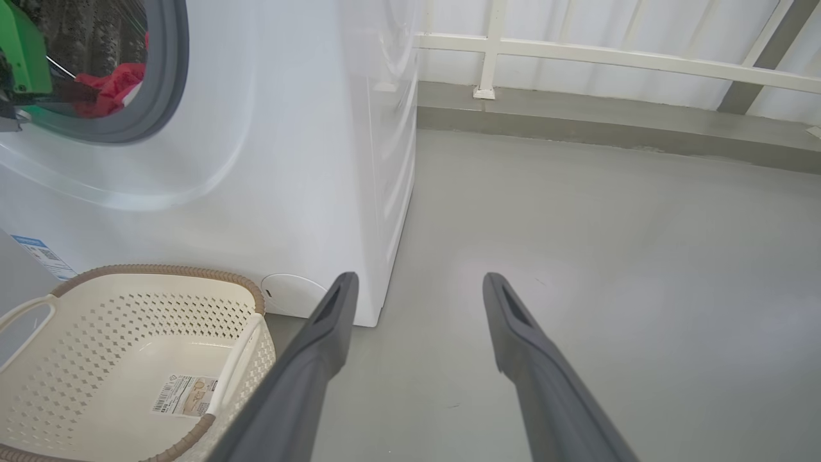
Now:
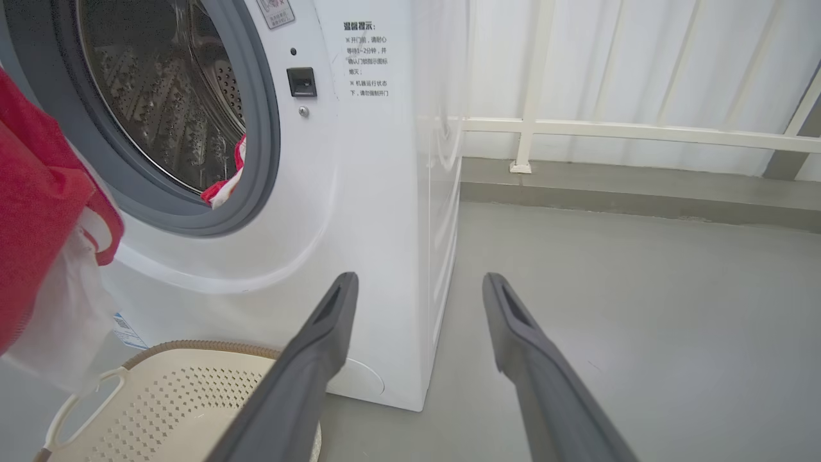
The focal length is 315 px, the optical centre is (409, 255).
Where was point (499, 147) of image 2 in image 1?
[463, 72]
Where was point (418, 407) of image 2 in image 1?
[372, 323]
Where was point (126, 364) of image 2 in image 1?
[54, 292]
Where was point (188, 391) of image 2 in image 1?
[132, 319]
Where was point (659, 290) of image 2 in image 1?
[607, 215]
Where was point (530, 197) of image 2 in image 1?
[493, 125]
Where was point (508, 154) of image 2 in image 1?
[472, 79]
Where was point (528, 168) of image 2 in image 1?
[492, 93]
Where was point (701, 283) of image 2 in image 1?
[646, 209]
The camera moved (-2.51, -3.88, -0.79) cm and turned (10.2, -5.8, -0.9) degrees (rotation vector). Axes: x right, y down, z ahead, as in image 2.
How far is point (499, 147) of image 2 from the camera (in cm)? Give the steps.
Match in image 1: (463, 72)
Lens distortion: small
Without the rotation = (463, 72) rotated by (-10.2, 5.8, 0.9) degrees = (493, 139)
Shift in y = 139 − 147 = -8 px, too small to triangulate
Depth by eye ≈ 120.3 cm
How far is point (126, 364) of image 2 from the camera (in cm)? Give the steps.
Match in image 1: (54, 292)
Lens distortion: too large to triangulate
Depth by eye ≈ 41.3 cm
